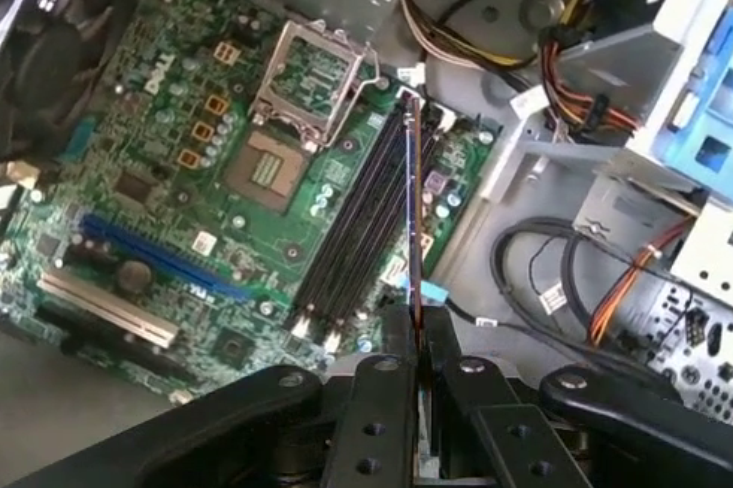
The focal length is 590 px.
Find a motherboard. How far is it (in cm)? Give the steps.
Position in the image: (212, 239)
Edge pixels: (147, 385), (314, 28)
Size in the image = sqrt((314 - 147)**2 + (385 - 28)**2) = 394 px
Actual size ~ 24.4 cm
Depth = focal length * actual size / size in the image = 590 * 24.4 / 394 = 36.5 cm
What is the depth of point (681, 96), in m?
0.225
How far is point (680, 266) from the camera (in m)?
0.228
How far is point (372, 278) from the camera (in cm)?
36.8
